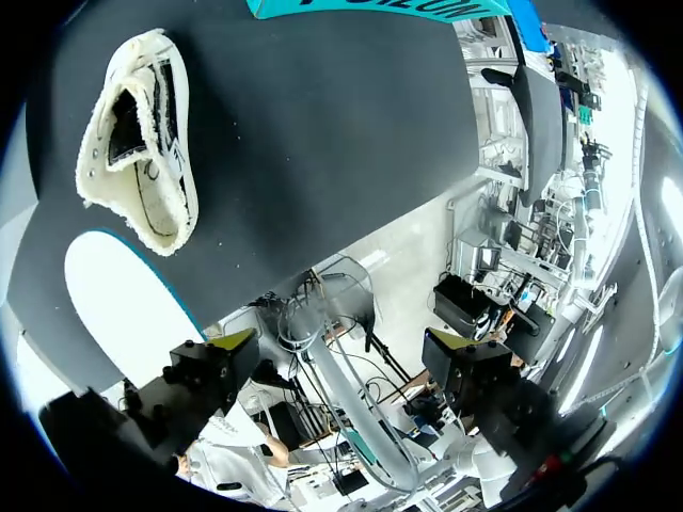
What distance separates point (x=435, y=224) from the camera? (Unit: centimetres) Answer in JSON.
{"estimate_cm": 164.3}

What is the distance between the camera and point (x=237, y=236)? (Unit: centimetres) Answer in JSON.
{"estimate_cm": 26.8}

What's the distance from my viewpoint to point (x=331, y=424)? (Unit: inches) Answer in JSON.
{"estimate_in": 32.1}

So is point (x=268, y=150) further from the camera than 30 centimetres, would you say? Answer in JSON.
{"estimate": false}

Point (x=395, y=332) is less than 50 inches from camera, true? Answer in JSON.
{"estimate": false}

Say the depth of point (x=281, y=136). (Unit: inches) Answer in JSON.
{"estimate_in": 9.4}

